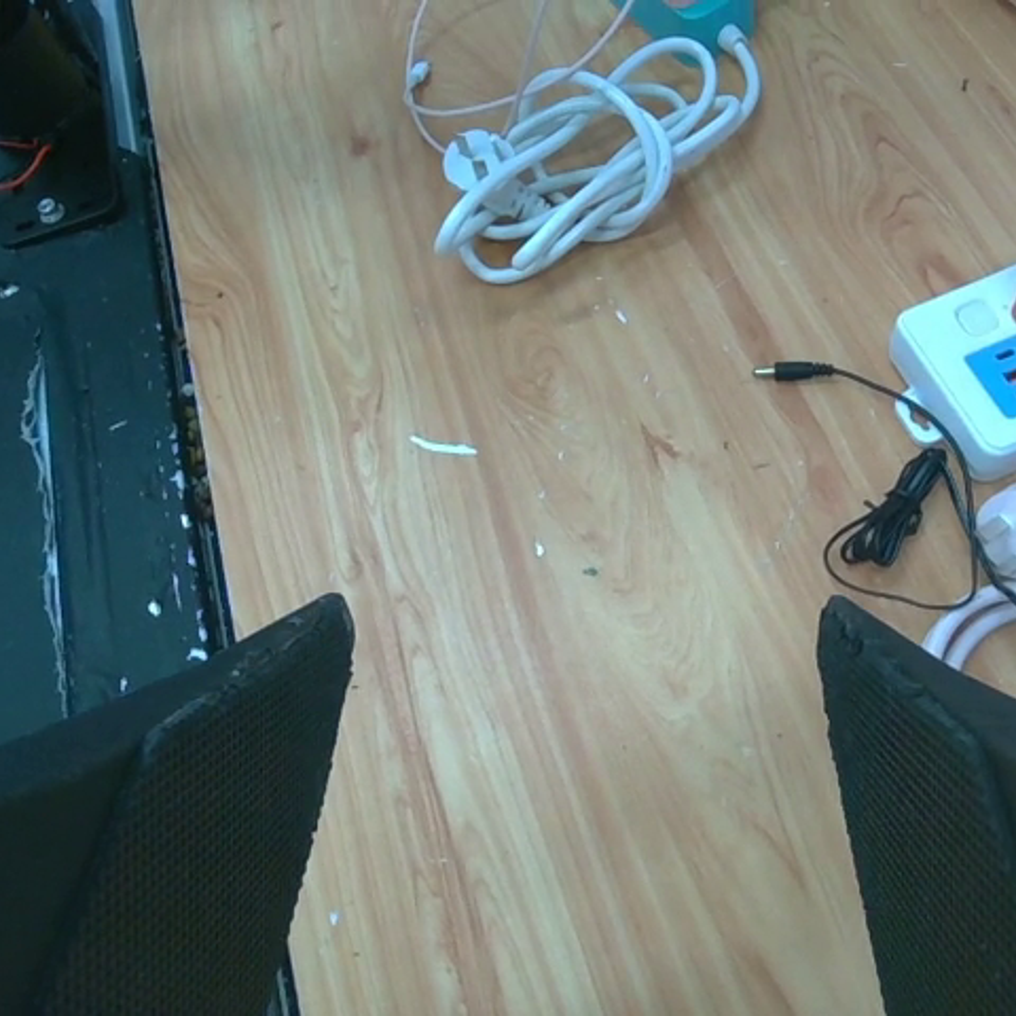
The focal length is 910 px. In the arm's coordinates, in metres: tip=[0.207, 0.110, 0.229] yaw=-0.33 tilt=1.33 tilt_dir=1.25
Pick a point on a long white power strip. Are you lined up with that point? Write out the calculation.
Long white power strip: at (978, 375)
Going straight down, the gripper lands at: (642, 810)
Gap right in the picture ≈ 0.143 m
Gap up in the picture ≈ 0.164 m
Picture right, in the arm's axes = (cos(yaw), sin(yaw)) = (cos(-0.33), sin(-0.33)) = (0.946, -0.324)
Picture up, in the arm's axes = (-sin(yaw), cos(yaw)) = (0.324, 0.946)
Move = gap right × picture right + gap up × picture up = 0.143 × (0.946, -0.324) + 0.164 × (0.324, 0.946) = (0.188, 0.109) m
New position = tip + move = (0.207, 0.110) + (0.188, 0.109) = (0.395, 0.219) m
Distance to move = √(0.188² + 0.109²) = 0.217 m
Lined up (within 0.02 m)? 0.217 ≥ 0.02, so no
